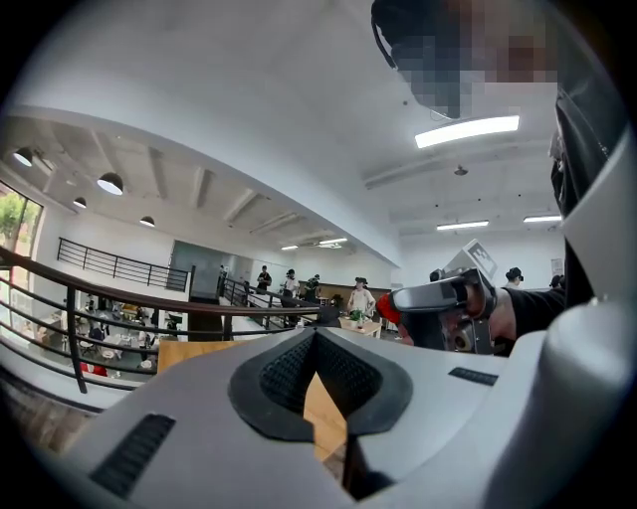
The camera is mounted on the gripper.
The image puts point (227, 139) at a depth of 0.732 meters.
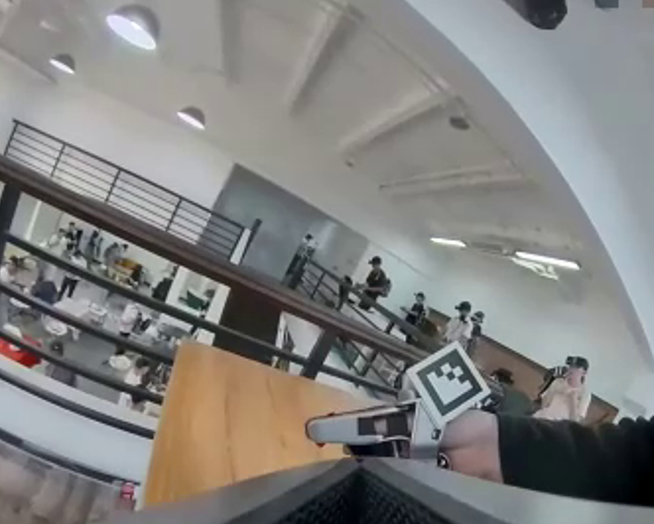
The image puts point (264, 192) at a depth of 4.549 meters.
